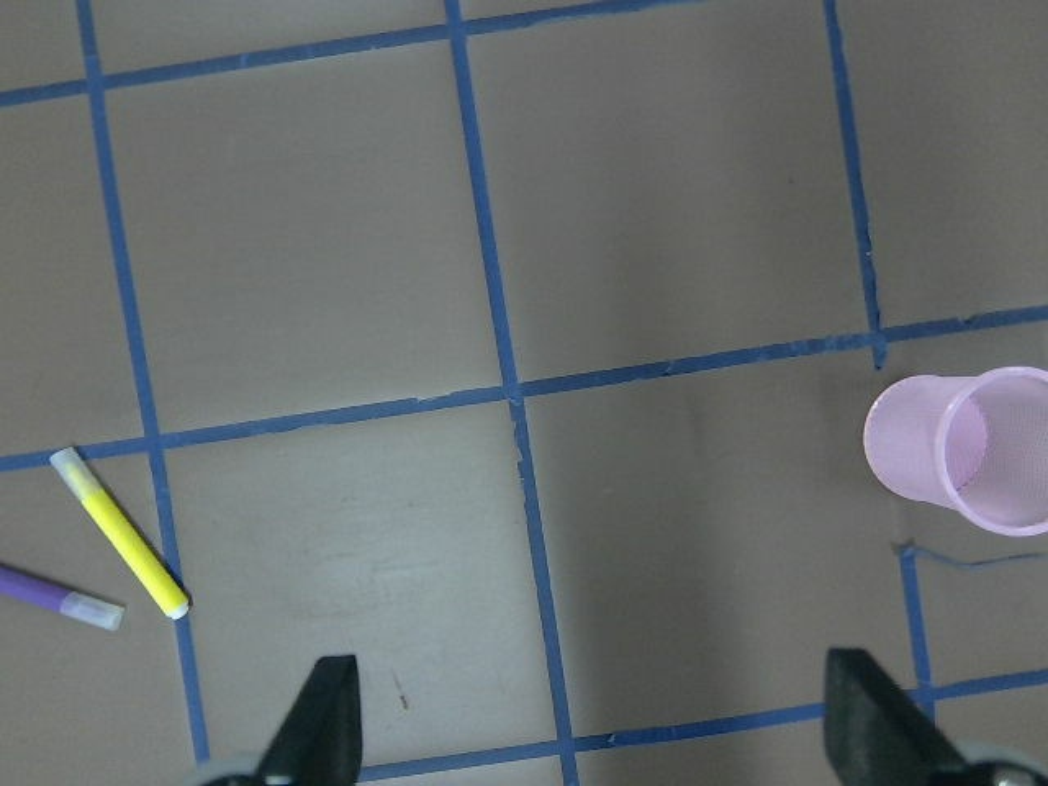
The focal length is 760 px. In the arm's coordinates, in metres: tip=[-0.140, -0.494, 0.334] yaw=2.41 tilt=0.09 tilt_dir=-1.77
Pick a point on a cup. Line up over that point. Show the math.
Cup: at (958, 442)
Spot straight below the gripper: (572, 468)
Gap right in the picture ≈ 0.248 m
Gap up in the picture ≈ 0.016 m
Picture right, in the arm's axes = (cos(yaw), sin(yaw)) = (cos(2.41), sin(2.41)) = (-0.744, 0.668)
Picture up, in the arm's axes = (-sin(yaw), cos(yaw)) = (-0.668, -0.744)
Move = gap right × picture right + gap up × picture up = 0.248 × (-0.744, 0.668) + 0.016 × (-0.668, -0.744) = (-0.195, 0.154) m
Goal = tip + move = (-0.140, -0.494) + (-0.195, 0.154) = (-0.335, -0.340) m
Distance to move = √((-0.195)² + 0.154²) = 0.248 m
Lined up already (within 0.02 m)? 0.248 ≥ 0.02, so no
